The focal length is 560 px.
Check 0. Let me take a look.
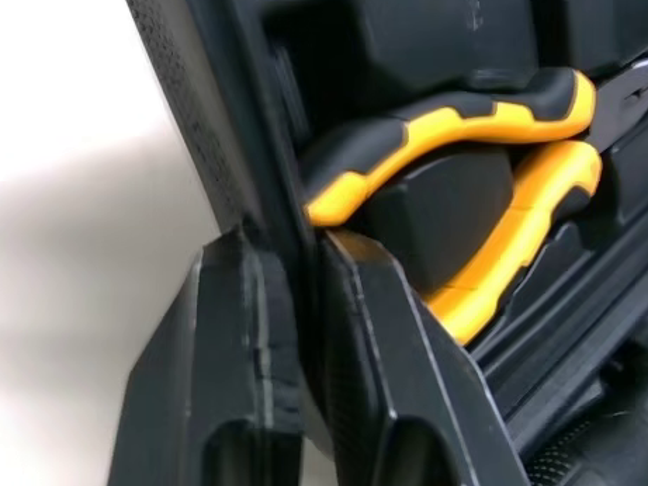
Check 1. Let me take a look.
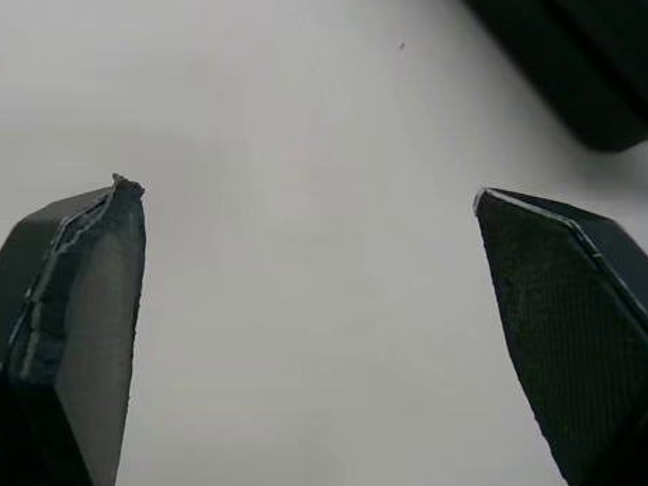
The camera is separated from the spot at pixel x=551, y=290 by 7.8cm.
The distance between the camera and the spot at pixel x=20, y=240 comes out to 6.4cm.
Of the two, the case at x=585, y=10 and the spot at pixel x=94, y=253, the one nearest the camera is the spot at pixel x=94, y=253.
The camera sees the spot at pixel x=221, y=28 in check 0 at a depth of 6.8cm.
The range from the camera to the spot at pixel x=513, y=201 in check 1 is 9.0cm.
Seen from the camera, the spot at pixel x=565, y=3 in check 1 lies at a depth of 24.5cm.
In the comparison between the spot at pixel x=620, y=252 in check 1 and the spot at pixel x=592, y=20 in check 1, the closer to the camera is the spot at pixel x=620, y=252 in check 1.
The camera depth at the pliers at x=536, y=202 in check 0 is 12.4cm.
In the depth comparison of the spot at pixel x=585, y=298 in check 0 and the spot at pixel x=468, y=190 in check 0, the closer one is the spot at pixel x=468, y=190 in check 0.
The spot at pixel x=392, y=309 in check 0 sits 6.8cm from the camera.
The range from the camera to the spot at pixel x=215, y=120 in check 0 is 7.9cm.
